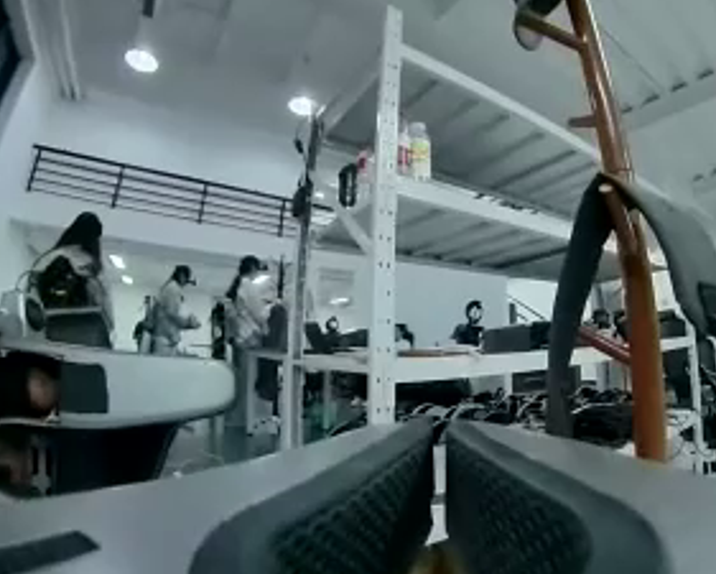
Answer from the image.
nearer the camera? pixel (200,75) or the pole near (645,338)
The pole near (645,338).

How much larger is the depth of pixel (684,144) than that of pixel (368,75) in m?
1.58m.

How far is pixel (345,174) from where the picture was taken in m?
1.23m.

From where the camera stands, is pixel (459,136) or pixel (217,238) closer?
Pixel (459,136).

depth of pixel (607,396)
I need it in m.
1.62m.

